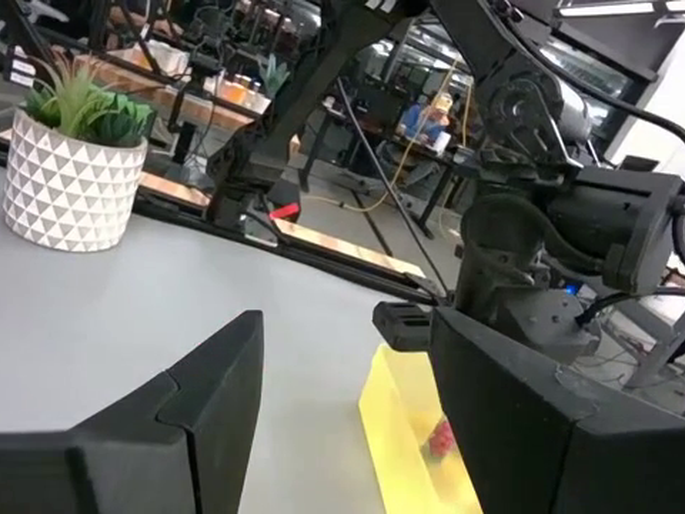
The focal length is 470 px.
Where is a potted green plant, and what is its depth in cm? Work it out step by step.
Location: (82, 126)
Edge pixels: (52, 247), (94, 81)
Size in pixels = √((94 - 52)² + (247 - 81)²) = 171 px
Real size ≈ 17.4 cm
Distance from the camera = focal length × real size / size in pixels = 470 × 17.4 / 171 = 47.8 cm
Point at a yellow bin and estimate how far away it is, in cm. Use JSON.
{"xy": [427, 487], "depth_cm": 31.0}
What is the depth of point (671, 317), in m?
2.926
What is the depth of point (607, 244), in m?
0.283
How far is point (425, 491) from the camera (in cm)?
31.1
